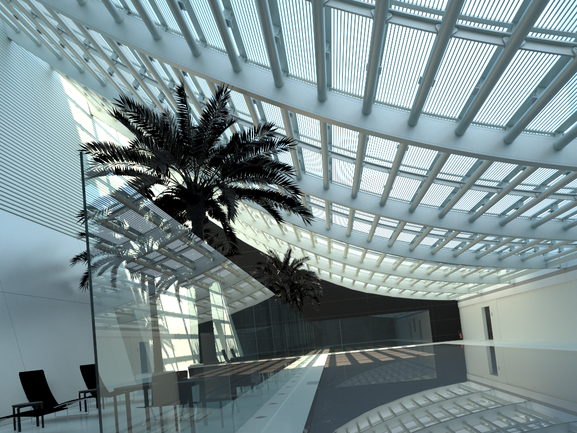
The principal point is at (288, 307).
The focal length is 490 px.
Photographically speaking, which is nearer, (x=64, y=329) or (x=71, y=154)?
(x=64, y=329)

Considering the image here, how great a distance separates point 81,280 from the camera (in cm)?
1695

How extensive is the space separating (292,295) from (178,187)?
1082 inches

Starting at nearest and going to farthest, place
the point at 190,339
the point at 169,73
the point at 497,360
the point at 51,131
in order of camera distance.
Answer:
the point at 190,339 → the point at 169,73 → the point at 497,360 → the point at 51,131

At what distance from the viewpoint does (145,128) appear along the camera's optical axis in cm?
1024

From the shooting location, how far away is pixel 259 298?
36.2 ft

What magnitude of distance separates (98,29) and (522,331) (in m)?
24.7

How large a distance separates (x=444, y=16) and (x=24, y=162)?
14021 mm

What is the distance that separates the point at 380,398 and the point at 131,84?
12.3 metres

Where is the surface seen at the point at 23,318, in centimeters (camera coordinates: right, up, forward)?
(-701, -29, 1302)

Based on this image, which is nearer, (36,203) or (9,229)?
(9,229)

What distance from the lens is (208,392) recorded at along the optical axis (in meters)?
5.88

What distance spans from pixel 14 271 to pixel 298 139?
8474 mm

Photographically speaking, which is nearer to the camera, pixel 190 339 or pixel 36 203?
pixel 190 339

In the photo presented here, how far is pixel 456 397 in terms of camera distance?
8655mm

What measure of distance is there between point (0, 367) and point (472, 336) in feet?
107

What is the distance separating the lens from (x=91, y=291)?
327 centimetres

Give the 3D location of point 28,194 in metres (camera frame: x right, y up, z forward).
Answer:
(-8.14, 3.56, 15.37)

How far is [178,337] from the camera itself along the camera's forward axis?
4.97m

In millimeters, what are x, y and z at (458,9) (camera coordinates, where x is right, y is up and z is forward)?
(2213, 3889, 6400)

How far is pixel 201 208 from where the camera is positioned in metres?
10.7

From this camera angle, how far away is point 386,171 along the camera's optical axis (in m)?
13.1

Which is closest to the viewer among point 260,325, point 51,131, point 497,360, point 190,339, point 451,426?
point 190,339
